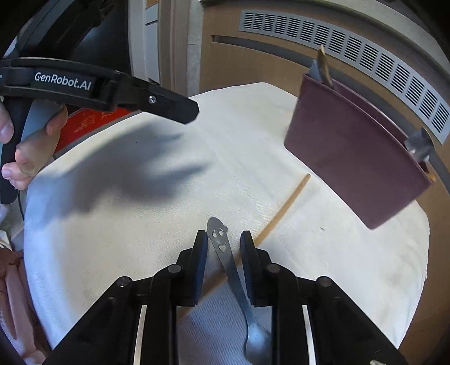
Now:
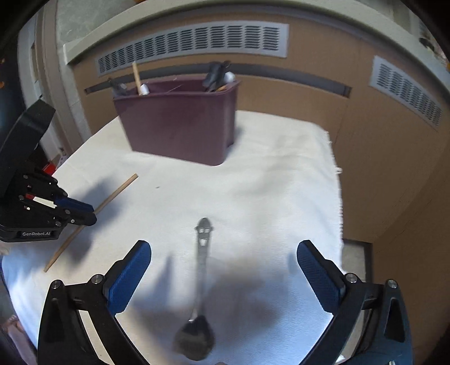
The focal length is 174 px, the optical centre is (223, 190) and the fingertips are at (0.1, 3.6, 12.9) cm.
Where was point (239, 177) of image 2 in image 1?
[387, 258]
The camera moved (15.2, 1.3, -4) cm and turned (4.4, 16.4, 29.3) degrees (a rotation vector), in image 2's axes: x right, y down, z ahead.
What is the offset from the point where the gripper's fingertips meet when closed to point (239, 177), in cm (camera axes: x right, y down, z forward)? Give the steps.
Match in image 1: (387, 258)
Lens distortion: too large to triangulate
Depth ≈ 22.1 cm
Right of the camera = (x − centre x) × depth / focal length = (239 − 223) × 22.1 / 174 = 2.0 cm
Down from the camera = (y − centre y) × depth / focal length = (177 − 190) × 22.1 / 174 = -1.7 cm
Offset = (right, down, depth) − fingertips = (2.0, -1.7, 22.1) − (0.1, 3.6, 12.9) = (1.9, -5.3, 9.2) cm
Between the fingers? no
